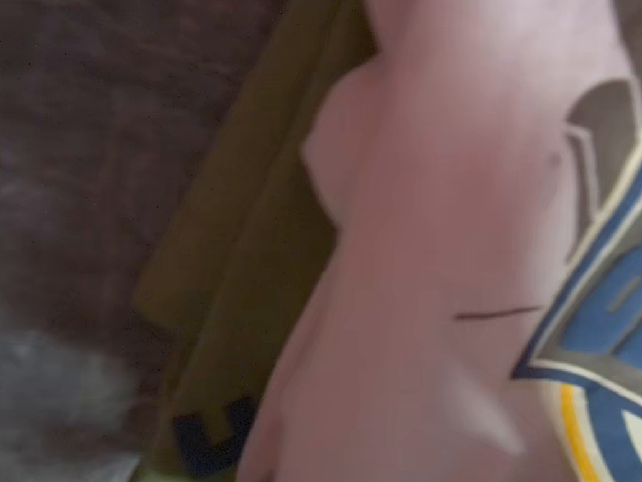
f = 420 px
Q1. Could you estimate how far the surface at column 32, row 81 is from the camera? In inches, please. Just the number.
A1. 3.6

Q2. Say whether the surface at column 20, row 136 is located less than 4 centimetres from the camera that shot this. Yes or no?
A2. no

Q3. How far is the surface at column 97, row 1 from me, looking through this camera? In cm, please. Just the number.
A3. 9.4

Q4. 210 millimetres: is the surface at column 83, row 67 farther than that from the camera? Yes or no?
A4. no

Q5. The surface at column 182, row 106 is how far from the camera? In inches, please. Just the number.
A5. 4.0

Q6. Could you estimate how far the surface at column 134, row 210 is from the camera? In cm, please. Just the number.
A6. 10.1

